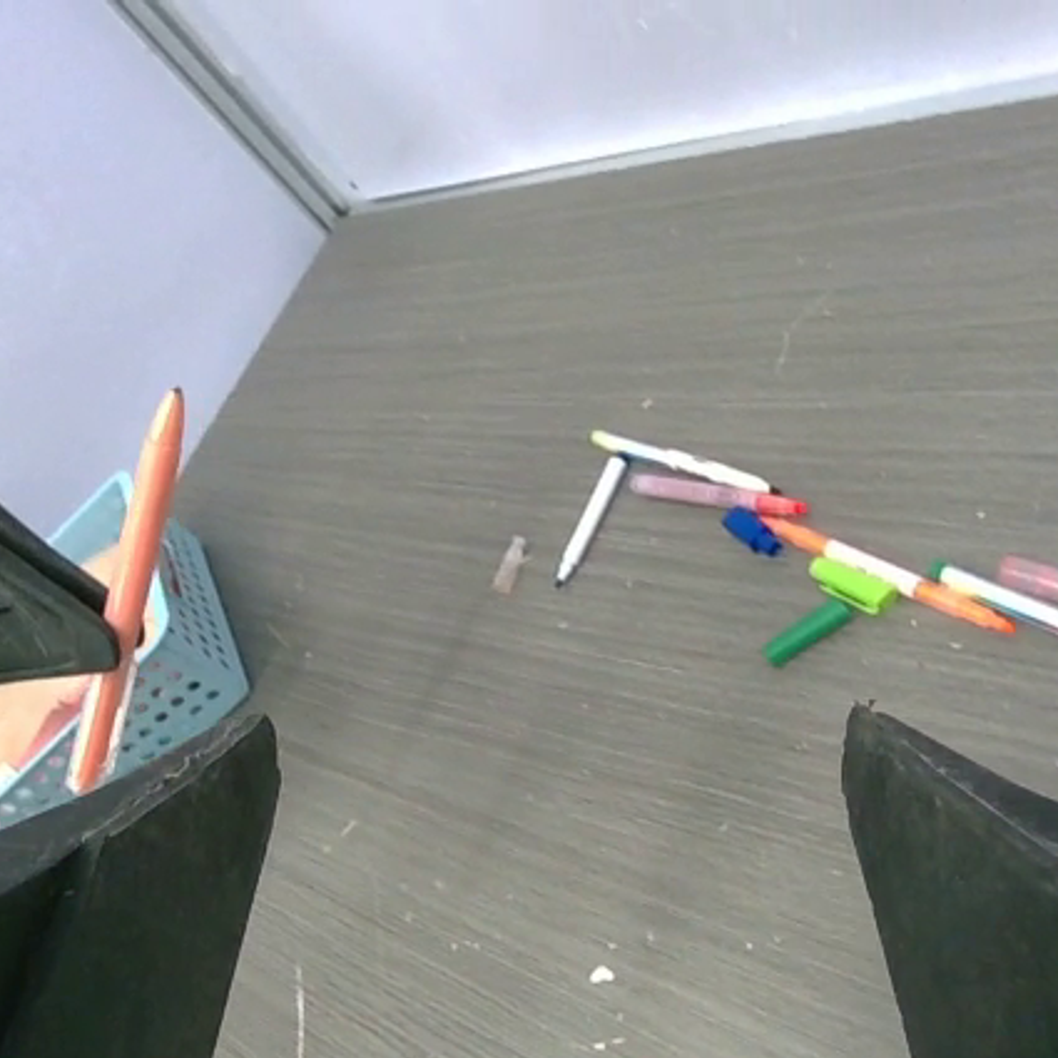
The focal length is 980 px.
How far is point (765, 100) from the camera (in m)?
0.650
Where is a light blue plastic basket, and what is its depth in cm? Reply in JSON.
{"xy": [192, 683], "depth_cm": 61.3}
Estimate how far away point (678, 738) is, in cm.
45.6
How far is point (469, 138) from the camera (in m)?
0.811
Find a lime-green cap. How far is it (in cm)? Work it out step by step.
Location: (840, 583)
Edge pixels: (809, 568), (891, 603)
Apparent span = sqrt((891 - 809)^2 + (603 - 568)^2) = 89 px
Actual span ≈ 4.1 cm
Distance = focal length * actual span / apparent span = 980 * 4.1 / 89 = 45.1 cm
